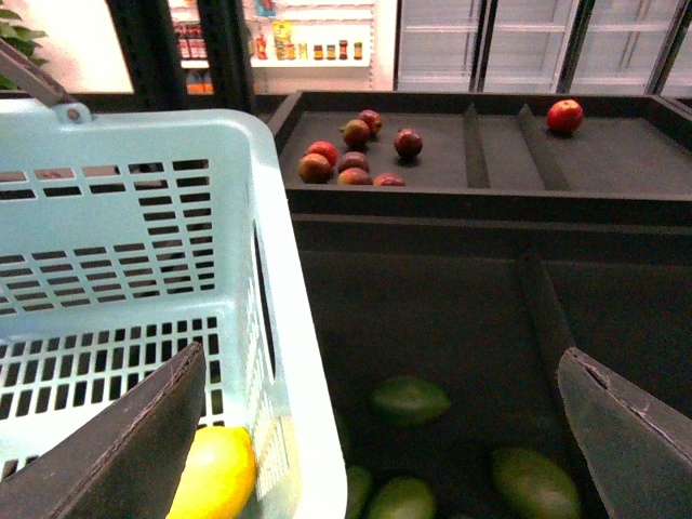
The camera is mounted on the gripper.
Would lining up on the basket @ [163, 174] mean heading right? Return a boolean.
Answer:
False
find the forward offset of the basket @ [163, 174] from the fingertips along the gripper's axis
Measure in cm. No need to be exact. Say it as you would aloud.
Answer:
Twenty-three centimetres.
